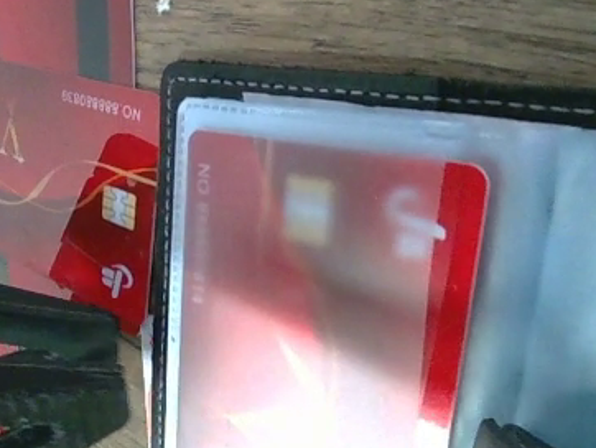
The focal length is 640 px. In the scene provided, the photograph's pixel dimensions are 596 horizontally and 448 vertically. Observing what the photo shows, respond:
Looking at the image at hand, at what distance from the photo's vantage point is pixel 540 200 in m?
0.088

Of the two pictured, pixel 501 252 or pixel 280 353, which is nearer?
pixel 501 252

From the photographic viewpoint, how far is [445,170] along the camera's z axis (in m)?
0.092

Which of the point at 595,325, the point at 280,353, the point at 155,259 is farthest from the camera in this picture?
the point at 155,259

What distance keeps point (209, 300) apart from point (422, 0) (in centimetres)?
6.3

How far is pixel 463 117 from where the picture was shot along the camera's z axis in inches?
3.66

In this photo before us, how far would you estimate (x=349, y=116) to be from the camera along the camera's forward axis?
0.099 metres

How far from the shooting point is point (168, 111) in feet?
0.412

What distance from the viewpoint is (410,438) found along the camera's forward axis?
0.102 meters

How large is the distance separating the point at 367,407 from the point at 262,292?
0.026 meters

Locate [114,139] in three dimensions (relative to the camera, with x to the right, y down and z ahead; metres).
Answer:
(-0.042, -0.019, 0.142)

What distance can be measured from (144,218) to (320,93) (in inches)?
2.11

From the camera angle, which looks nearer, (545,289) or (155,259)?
(545,289)

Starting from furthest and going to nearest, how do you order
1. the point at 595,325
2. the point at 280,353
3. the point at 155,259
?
1. the point at 155,259
2. the point at 280,353
3. the point at 595,325

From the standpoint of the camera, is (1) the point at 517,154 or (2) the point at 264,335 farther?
(2) the point at 264,335

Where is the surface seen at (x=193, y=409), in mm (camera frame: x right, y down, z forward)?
(-21, 37, 128)

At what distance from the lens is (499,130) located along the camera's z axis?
3.53 inches

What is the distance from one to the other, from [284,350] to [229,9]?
6.4cm

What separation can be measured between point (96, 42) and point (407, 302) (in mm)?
92

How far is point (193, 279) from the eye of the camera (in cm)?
12.2

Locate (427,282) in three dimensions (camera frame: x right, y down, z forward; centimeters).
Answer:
(1.8, 0.8, 9.6)

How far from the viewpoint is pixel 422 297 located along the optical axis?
97 mm
